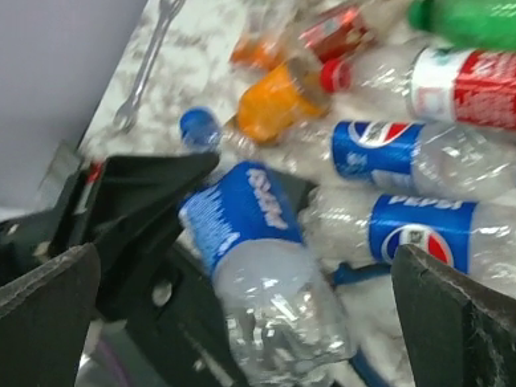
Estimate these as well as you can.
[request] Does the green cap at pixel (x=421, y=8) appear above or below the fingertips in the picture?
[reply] above
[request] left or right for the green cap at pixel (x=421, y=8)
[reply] right
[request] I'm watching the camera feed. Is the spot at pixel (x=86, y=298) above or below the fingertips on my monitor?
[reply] below
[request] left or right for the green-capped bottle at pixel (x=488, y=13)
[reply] right
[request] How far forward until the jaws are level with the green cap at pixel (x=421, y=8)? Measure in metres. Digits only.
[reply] 0.333
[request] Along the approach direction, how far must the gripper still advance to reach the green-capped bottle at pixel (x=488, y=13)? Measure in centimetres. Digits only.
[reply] 27.3
